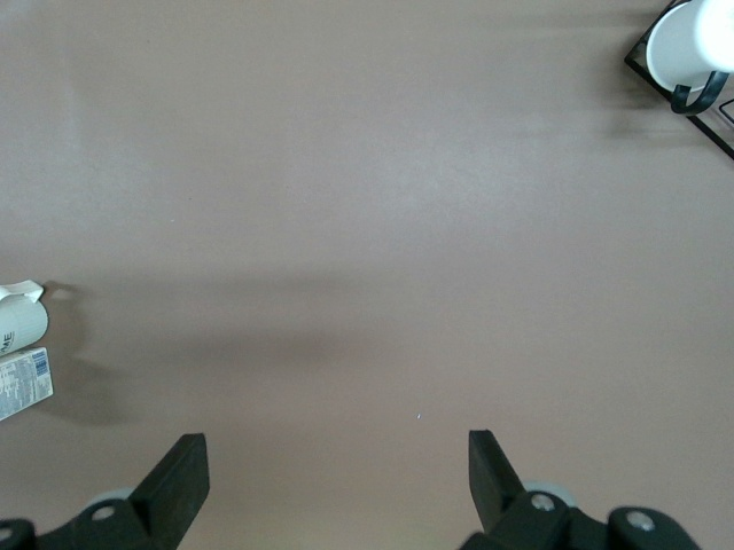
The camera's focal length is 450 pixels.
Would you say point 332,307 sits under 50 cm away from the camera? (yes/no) no
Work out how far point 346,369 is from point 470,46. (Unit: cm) about 46.1 cm
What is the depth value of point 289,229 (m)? about 0.603 m
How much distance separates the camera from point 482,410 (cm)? about 63.3 cm
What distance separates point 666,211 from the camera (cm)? about 58.9 cm
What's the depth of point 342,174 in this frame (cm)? about 59.1 cm
